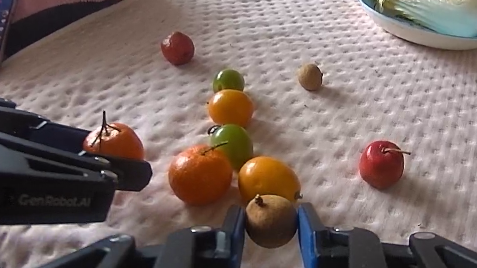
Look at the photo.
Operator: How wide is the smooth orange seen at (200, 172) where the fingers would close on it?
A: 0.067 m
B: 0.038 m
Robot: B
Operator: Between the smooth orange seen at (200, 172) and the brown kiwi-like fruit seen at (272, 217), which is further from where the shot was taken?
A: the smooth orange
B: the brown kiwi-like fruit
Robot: A
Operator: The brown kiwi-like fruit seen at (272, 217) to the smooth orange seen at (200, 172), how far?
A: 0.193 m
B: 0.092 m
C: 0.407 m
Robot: B
